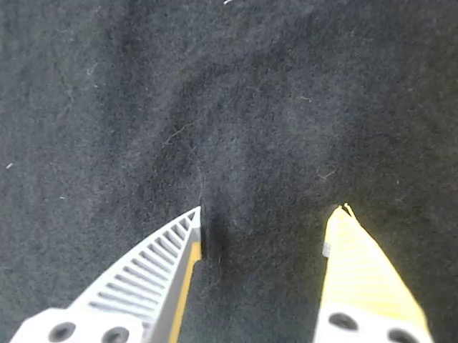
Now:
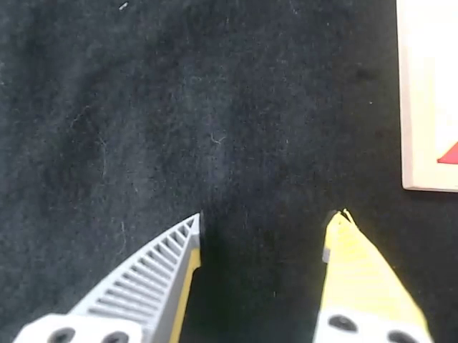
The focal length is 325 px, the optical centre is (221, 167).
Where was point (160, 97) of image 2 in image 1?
[264, 116]
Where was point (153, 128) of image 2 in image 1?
[253, 150]
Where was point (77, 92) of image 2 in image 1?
[174, 102]
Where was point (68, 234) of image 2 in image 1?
hidden
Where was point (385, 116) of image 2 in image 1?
out of view
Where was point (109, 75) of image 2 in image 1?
[210, 86]
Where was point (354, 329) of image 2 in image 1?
on the gripper
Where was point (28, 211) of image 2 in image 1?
[119, 223]
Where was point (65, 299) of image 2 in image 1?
hidden
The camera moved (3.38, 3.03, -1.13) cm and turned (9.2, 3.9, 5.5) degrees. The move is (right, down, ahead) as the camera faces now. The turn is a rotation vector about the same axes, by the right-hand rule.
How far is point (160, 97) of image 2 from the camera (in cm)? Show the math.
In image 1: (264, 116)
Lens distortion: small
Corrected for the turn = (264, 116) rotated by (-9.2, -3.9, -5.5) degrees = (239, 166)
Shift in x = 239 - 160 = 79 px
Pixels from centre = 239 - 221 = 18 px
Depth = (focal length * move right - pixels from centre * move ahead) / shift = (325 * 3.38 - 18 * (-1.13)) / 79 = (1098.5 - (-20.34)) / 79 = 1118.84 / 79 = 14.2 cm
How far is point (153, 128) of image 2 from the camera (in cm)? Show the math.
In image 1: (253, 150)
Lens distortion: small
Corrected for the turn = (253, 150) rotated by (-9.2, -3.9, -5.5) degrees = (232, 200)
Shift in x = 232 - 153 = 79 px
Pixels from centre = 232 - 221 = 11 px
Depth = (focal length * move right - pixels from centre * move ahead) / shift = (325 * 3.38 - 11 * (-1.13)) / 79 = (1098.5 - (-12.43)) / 79 = 1110.93 / 79 = 14.1 cm
